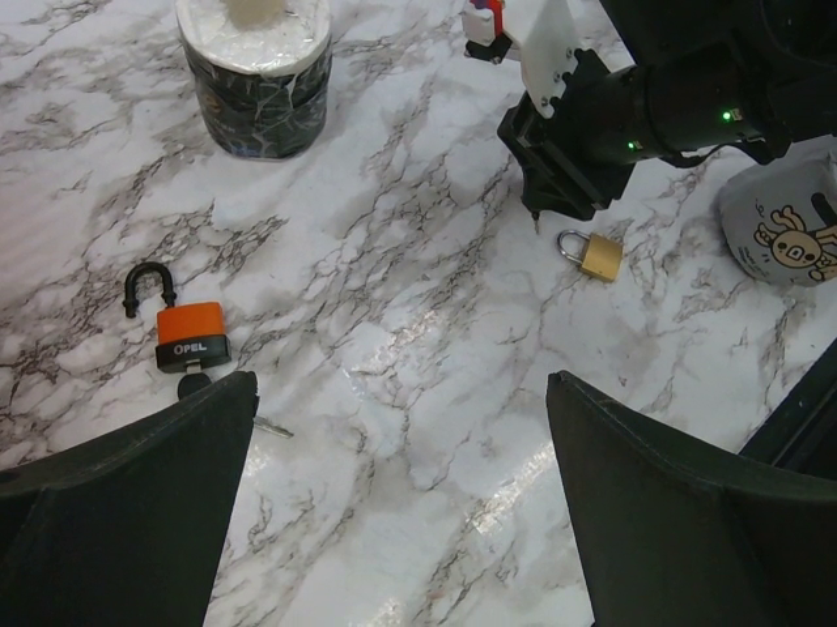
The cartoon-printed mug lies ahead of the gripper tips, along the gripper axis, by 26 cm.
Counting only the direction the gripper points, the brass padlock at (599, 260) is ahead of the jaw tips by 24 cm.
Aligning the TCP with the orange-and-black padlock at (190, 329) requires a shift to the left.
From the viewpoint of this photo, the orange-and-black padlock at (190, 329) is 34 cm away.
